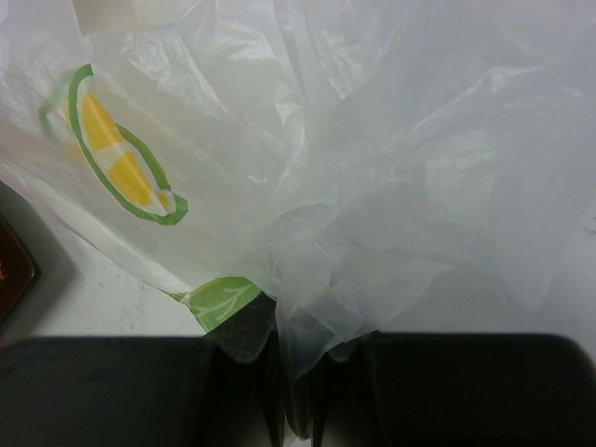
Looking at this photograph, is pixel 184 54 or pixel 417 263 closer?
pixel 417 263

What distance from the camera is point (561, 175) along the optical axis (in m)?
0.129

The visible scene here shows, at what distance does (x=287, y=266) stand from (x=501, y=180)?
0.270ft

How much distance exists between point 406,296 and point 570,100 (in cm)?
8.9

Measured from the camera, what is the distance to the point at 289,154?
0.503 feet

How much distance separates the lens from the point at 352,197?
145 millimetres

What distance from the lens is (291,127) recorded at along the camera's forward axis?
0.155 meters

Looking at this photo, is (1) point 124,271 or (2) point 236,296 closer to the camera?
(2) point 236,296

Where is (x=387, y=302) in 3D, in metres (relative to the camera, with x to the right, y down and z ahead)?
(0.033, 0.029, 0.137)

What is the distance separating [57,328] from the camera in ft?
0.612

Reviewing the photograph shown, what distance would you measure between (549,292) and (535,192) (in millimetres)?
35

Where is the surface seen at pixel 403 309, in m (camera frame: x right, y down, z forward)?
(0.039, 0.031, 0.137)

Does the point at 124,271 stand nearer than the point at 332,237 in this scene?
No

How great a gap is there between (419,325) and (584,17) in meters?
0.123

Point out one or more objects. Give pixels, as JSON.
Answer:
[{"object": "printed yellow-green slice", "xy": [114, 149]}]

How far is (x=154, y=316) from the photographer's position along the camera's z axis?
6.71 inches

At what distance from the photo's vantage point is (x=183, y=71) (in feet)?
0.528

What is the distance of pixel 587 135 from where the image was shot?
126mm
